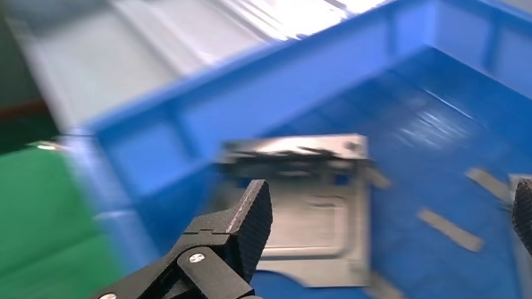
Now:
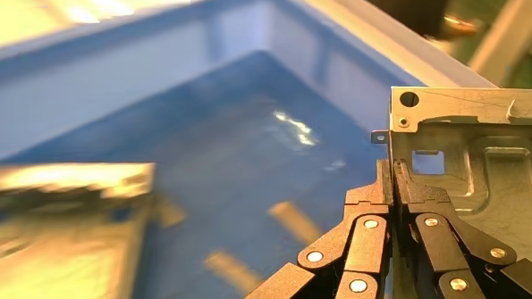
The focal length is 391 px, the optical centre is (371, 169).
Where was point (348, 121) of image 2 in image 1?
[520, 99]
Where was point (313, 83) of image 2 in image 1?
[482, 67]
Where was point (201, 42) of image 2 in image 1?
[383, 42]
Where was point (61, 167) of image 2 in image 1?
[300, 139]
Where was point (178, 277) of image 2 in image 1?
[397, 228]
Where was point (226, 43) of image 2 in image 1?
[402, 41]
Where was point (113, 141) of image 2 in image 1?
[324, 125]
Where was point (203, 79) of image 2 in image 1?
[384, 74]
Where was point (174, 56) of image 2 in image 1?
[364, 54]
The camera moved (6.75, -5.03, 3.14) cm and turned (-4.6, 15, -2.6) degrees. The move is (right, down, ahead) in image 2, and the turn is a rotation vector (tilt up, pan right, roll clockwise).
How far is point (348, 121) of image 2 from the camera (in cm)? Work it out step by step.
Same point in image 1: (520, 99)
Lens distortion: small
Corrected for the turn = (520, 99) rotated by (4.6, -15, 2.6) degrees = (416, 76)
Disparity in x = 416 - 348 = 68 px
Pixels from centre = 416 - 371 = 45 px
Depth = (focal length * move right - pixels from centre * move ahead) / disparity = (391 * 6.75 - 45 * 3.14) / 68 = (2639.25 - 141.3) / 68 = 2497.95 / 68 = 36.7 cm
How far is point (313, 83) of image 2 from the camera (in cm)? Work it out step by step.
Same point in image 1: (482, 67)
Lens distortion: small
Corrected for the turn = (482, 67) rotated by (4.6, -15, 2.6) degrees = (383, 40)
Disparity in x = 383 - 313 = 70 px
Pixels from centre = 383 - 371 = 12 px
Depth = (focal length * move right - pixels from centre * move ahead) / disparity = (391 * 6.75 - 12 * 3.14) / 70 = (2639.25 - 37.68) / 70 = 2601.57 / 70 = 37.2 cm
